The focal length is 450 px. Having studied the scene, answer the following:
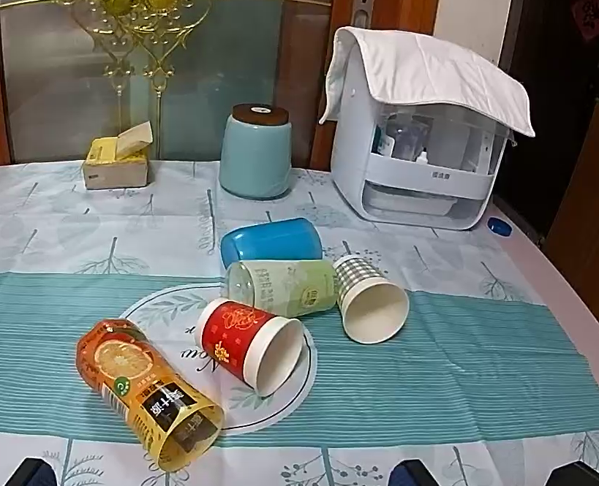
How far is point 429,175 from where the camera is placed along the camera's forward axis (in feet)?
2.172

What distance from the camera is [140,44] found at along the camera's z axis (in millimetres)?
723

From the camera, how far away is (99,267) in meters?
0.494

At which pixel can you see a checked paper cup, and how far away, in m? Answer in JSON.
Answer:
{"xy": [369, 298], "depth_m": 0.455}

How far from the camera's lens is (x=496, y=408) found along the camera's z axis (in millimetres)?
415

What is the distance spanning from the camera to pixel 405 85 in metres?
0.576

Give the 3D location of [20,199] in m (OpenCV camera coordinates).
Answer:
(-0.432, -0.089, 0.615)

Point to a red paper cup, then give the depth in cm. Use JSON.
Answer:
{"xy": [253, 346], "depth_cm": 34.9}

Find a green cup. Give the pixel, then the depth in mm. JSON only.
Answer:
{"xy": [282, 286], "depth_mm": 430}

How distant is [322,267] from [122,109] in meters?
0.546

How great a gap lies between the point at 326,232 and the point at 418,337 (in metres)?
0.227

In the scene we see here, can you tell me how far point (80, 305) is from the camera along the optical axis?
43.0 cm

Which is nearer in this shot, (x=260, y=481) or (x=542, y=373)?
(x=260, y=481)

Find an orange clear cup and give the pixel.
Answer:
[150, 393]

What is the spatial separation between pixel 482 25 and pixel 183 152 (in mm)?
649

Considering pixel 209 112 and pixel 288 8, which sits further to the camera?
pixel 209 112

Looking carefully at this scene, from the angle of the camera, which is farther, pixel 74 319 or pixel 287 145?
pixel 287 145

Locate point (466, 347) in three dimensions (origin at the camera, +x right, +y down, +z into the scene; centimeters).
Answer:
(19.7, 11.1, 49.1)

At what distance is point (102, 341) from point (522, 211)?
2.918m

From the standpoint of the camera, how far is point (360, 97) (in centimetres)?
64.4

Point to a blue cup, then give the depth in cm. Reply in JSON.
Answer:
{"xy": [270, 240], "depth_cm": 49.9}

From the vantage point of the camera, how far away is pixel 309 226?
1.724 ft
